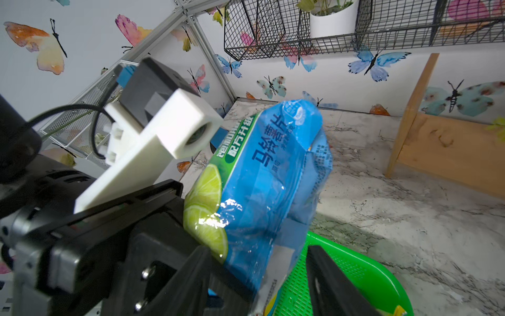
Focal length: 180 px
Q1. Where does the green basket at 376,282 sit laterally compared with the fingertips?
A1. right 21.6 cm

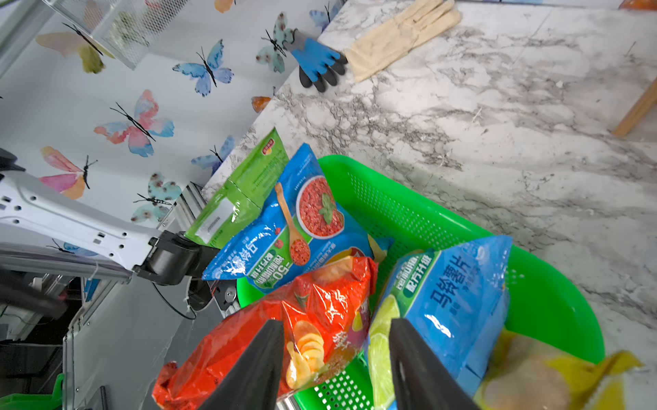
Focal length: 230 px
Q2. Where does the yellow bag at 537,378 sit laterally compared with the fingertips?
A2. right 11.2 cm

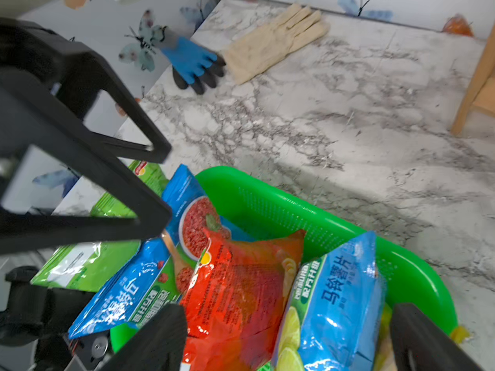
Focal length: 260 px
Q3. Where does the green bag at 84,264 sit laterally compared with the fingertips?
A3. left 18.1 cm

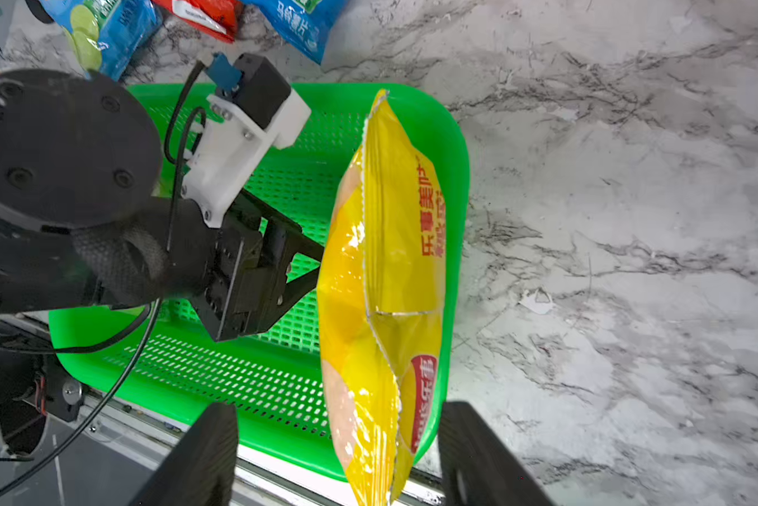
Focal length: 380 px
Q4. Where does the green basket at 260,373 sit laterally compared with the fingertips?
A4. left 6.6 cm

